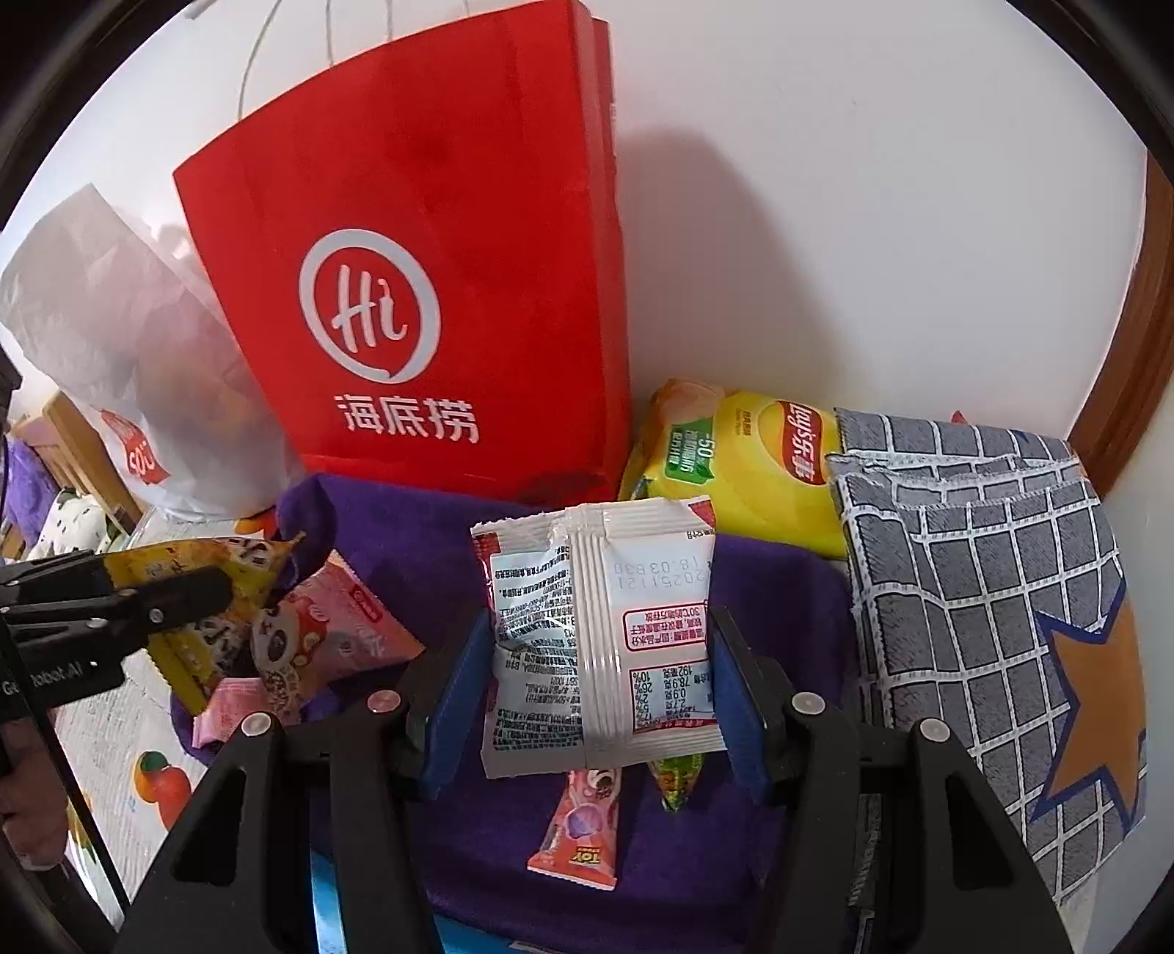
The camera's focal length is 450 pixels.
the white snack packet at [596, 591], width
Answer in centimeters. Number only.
5.2
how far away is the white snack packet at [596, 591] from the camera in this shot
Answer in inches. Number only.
4.2
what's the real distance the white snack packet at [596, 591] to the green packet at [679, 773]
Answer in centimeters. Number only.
10.3
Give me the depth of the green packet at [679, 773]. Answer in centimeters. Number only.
15.4
